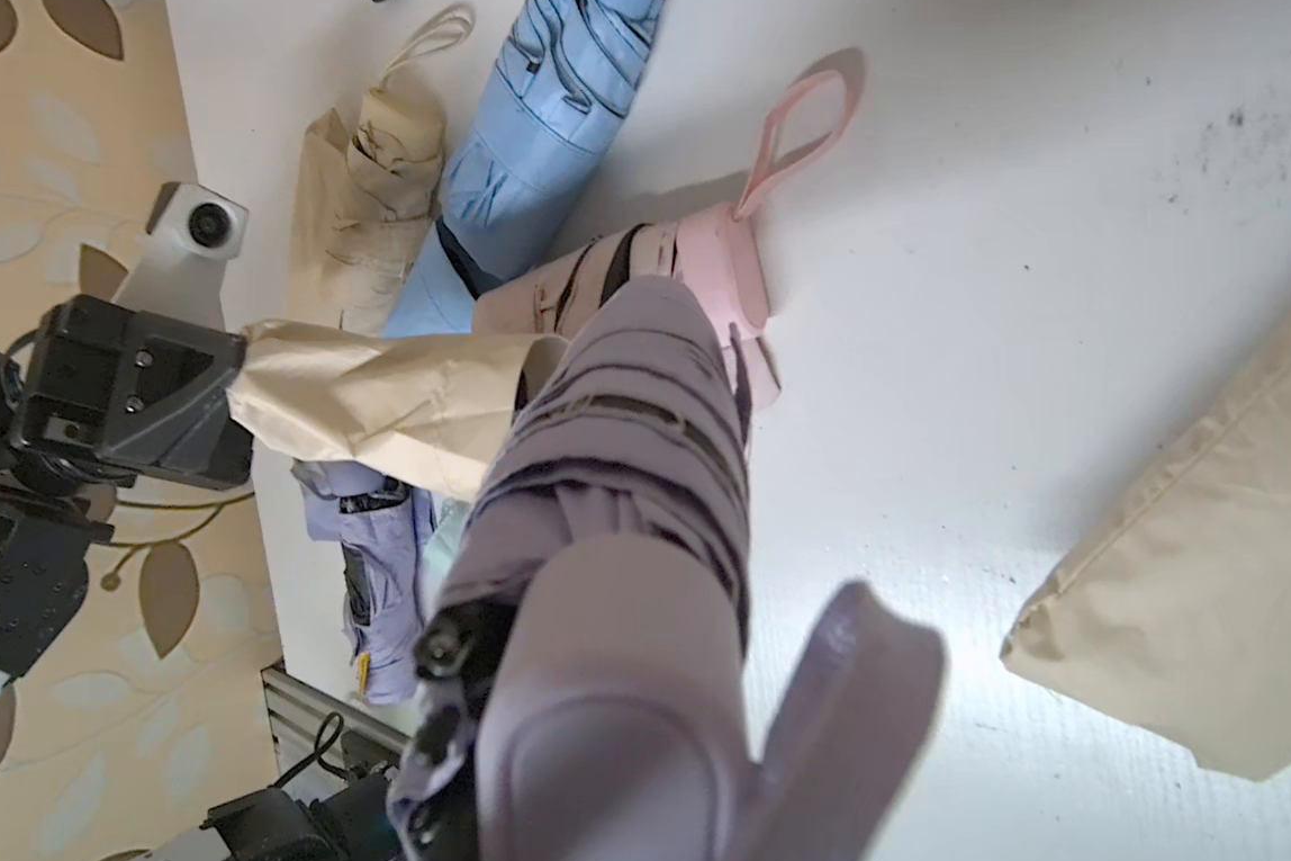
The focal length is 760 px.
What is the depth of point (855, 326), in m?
0.294
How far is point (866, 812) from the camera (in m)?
0.063
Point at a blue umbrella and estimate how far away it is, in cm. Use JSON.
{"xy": [557, 101], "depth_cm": 34.2}
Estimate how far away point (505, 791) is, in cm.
7.2
